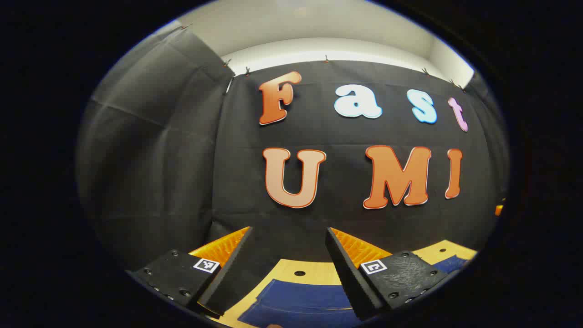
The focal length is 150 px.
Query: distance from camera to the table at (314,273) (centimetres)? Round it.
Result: 59 cm.
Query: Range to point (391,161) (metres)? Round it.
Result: 0.58 m.
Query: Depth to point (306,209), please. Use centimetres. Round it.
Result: 70 cm.
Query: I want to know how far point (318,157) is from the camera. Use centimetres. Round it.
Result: 67 cm.
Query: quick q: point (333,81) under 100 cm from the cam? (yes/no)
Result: Yes.
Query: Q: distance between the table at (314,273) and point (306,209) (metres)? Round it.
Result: 0.43 m.
